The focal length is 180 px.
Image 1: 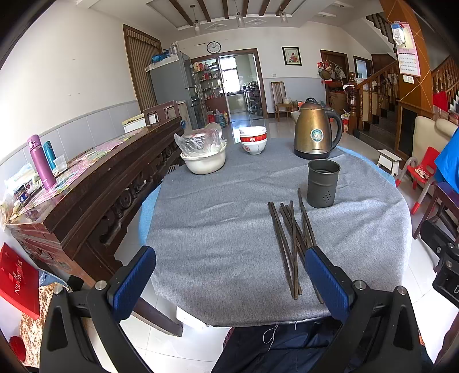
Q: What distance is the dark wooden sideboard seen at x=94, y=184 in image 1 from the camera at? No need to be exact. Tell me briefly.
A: Close to 14 inches.
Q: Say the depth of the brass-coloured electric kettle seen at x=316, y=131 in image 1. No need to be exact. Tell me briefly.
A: That's 22 inches.
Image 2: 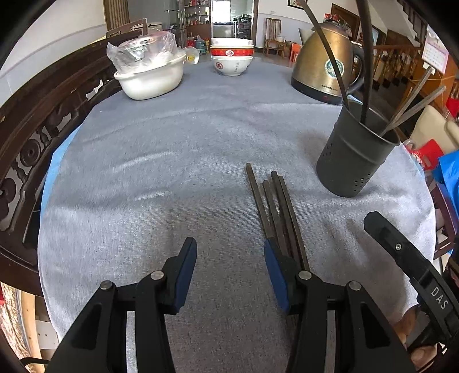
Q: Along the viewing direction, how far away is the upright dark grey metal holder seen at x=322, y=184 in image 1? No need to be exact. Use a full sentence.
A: The camera is 14 inches from the upright dark grey metal holder seen at x=322, y=184 in image 1.
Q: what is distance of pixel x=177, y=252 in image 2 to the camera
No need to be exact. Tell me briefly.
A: Close to 6 inches.
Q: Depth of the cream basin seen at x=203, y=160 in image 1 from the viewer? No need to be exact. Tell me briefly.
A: 24 inches.
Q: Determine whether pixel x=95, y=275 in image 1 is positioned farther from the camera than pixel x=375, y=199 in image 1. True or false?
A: false
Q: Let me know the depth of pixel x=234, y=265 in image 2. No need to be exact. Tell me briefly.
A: That's 6 inches.
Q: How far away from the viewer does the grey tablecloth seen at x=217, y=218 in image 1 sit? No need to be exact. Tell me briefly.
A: About 17 inches from the camera.
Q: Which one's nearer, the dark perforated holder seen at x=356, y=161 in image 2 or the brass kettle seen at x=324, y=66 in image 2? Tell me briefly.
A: That would be the dark perforated holder.
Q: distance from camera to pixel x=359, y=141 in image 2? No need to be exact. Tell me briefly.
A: Maybe 5 inches.
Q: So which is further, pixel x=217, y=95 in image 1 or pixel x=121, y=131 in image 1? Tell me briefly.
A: I think pixel x=217, y=95 in image 1.
